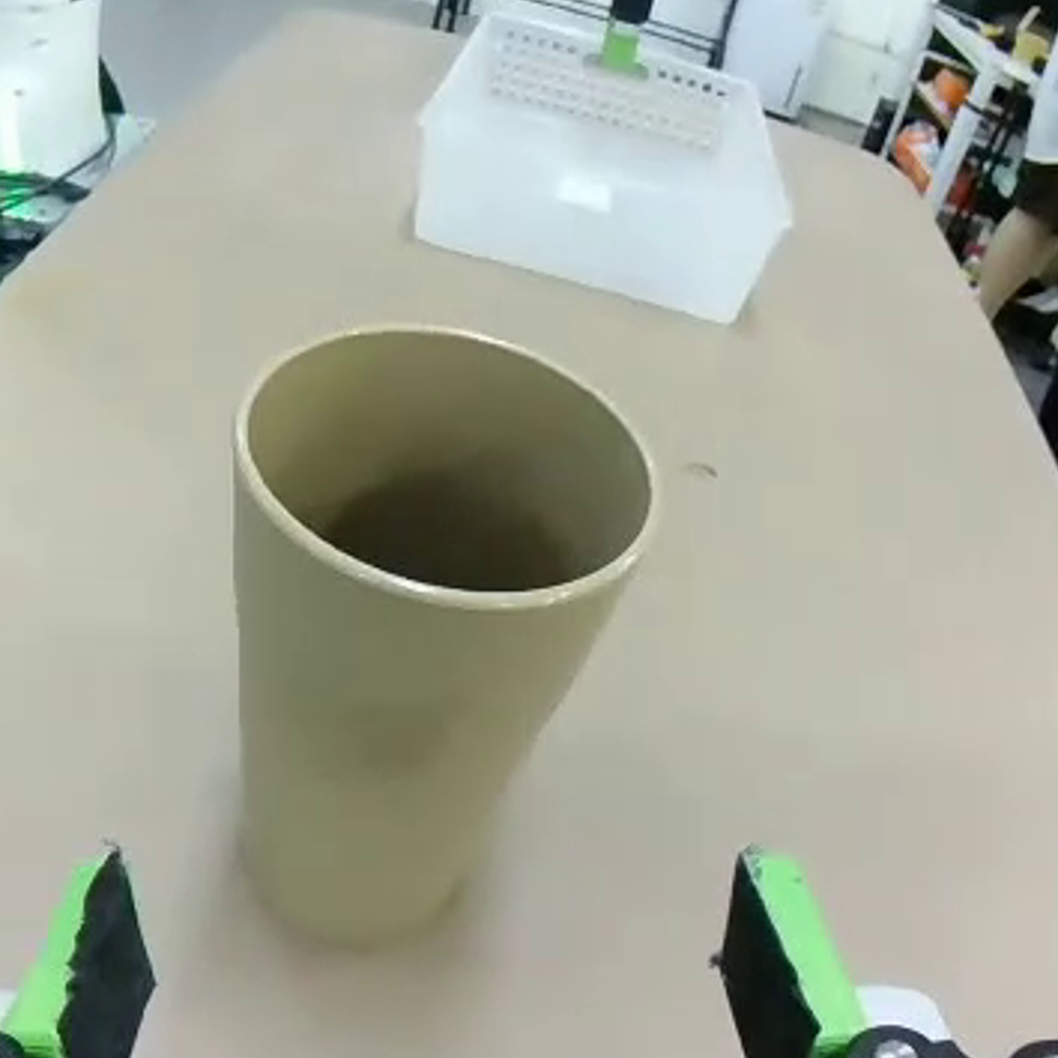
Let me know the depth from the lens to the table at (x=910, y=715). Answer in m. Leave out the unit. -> 0.40
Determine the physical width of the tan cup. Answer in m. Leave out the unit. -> 0.07
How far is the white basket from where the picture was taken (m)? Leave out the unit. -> 0.55
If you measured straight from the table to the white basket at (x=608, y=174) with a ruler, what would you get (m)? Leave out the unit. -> 0.32
